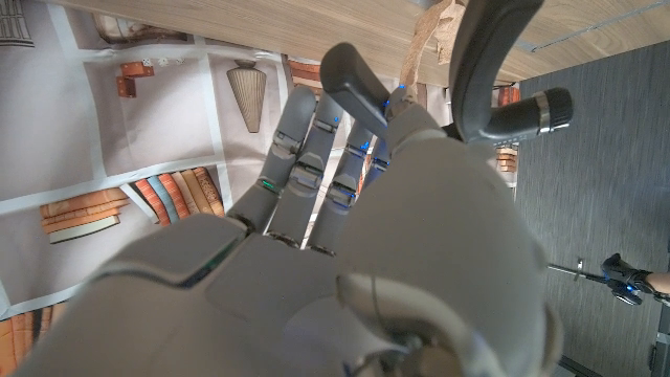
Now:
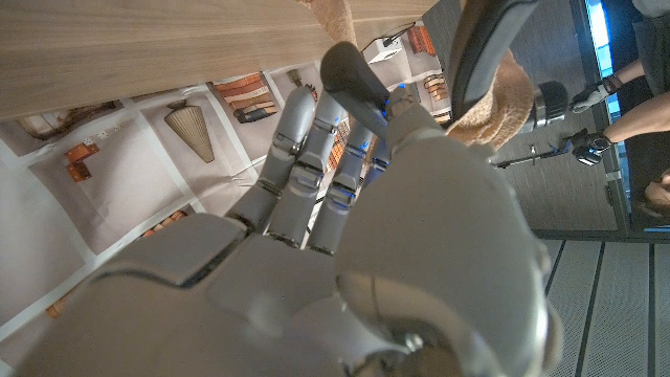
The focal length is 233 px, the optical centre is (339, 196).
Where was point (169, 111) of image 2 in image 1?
[234, 66]
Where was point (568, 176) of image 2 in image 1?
[610, 312]
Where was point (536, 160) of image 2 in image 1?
[580, 277]
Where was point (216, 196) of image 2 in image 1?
[243, 169]
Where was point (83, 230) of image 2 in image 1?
[105, 147]
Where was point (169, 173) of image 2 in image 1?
[209, 126]
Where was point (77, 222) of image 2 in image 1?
[104, 136]
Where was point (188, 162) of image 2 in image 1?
[232, 124]
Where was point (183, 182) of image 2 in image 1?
[219, 141]
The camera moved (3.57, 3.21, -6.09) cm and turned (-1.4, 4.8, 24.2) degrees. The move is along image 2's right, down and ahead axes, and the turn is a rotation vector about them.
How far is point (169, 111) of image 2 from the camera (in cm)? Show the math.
Match in image 1: (234, 66)
Lens distortion: small, but non-square pixels can throw off triangulation
Estimated depth ≈ 50.1 cm
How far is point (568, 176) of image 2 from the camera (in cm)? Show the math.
Match in image 1: (610, 312)
Lens distortion: small, but non-square pixels can throw off triangulation
Estimated depth ≈ 157.6 cm
